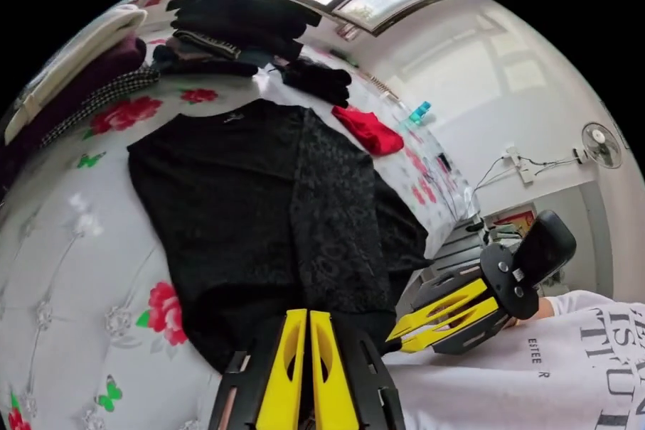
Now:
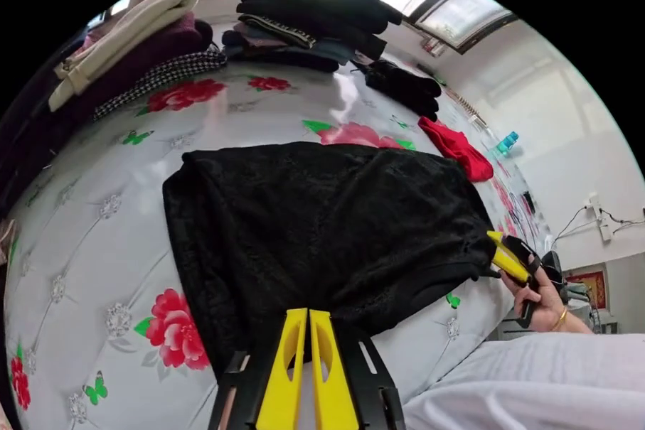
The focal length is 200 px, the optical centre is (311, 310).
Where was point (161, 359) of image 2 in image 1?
[167, 341]
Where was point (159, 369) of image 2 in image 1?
[168, 351]
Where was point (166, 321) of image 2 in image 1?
[164, 308]
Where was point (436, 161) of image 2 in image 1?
[350, 144]
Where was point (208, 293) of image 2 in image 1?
[195, 276]
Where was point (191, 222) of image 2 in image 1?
[167, 225]
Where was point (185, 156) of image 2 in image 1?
[147, 170]
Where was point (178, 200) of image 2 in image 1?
[150, 208]
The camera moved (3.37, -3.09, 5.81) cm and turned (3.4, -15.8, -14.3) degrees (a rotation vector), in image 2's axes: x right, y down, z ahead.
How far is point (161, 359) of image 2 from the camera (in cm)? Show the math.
In image 1: (167, 341)
Lens distortion: too large to triangulate
Depth by eye ≈ 14.3 cm
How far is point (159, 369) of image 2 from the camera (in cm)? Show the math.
In image 1: (168, 351)
Lens distortion: too large to triangulate
Depth by eye ≈ 14.1 cm
